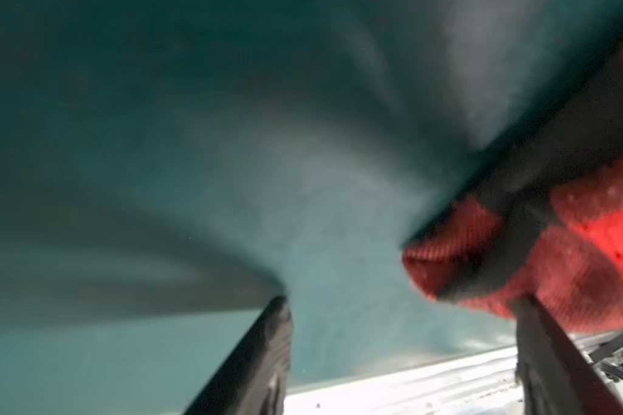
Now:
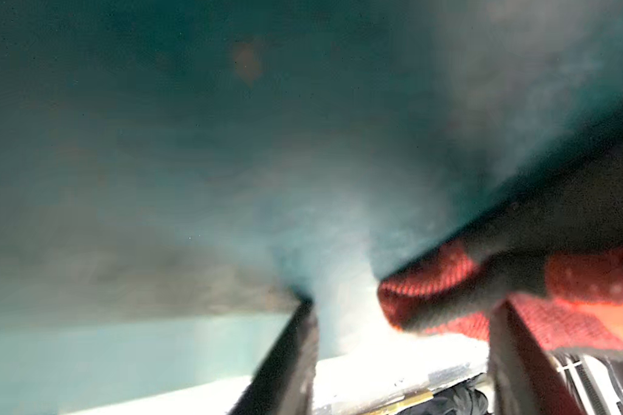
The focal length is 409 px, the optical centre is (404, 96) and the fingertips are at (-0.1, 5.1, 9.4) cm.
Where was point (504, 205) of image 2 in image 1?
[505, 150]
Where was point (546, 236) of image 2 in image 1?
[546, 165]
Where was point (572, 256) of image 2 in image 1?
[570, 182]
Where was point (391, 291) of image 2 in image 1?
[414, 258]
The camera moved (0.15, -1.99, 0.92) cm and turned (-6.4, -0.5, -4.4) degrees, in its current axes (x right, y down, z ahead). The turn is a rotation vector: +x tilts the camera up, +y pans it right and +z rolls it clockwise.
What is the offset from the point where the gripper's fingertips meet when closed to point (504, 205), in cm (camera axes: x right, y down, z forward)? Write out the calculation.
In image 1: (505, 150)
Lens distortion: small
With the camera's turn undone = (505, 150) rotated by (6.4, 0.5, 4.4) degrees = (505, 112)
Shift in y = 112 − 205 = -93 px
Pixels from centre = 112 − 96 = 16 px
Depth = (focal length × move down − pixels from centre × move ahead) / shift = (409 × (-1.99) − 16 × 0.92) / (-93) = (-813.91 − 14.72) / (-93) = -828.63 / (-93) = 8.9 cm
Right of the camera ≈ 2.2 cm
Down from the camera ≈ 2.2 cm
Offset = (right, down, depth) − fingertips = (2.2, 2.2, 8.9) − (-0.1, 5.1, 9.4) = (2.3, -2.9, -0.5) cm
Between the fingers? no
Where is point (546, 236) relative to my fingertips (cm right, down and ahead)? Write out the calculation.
In image 1: (546, 165)
Lens distortion: small
With the camera's turn undone = (546, 165) rotated by (6.4, 0.5, 4.4) degrees = (544, 130)
Shift in y = 130 − 236 = -106 px
Pixels from centre = 130 − 96 = 34 px
Depth = (focal length × move down − pixels from centre × move ahead) / shift = (409 × (-1.99) − 34 × 0.92) / (-106) = (-813.91 − 31.28) / (-106) = -845.19 / (-106) = 8.0 cm
Right of the camera = (x − centre x) × depth / focal length = (546 − 404) × 8.0 / 409 = 2.8 cm
Down from the camera = (y − centre y) × depth / focal length = (236 − 96) × 8.0 / 409 = 2.7 cm
Offset = (right, down, depth) − fingertips = (2.8, 2.7, 8.0) − (-0.1, 5.1, 9.4) = (2.9, -2.4, -1.4) cm
Between the fingers? no
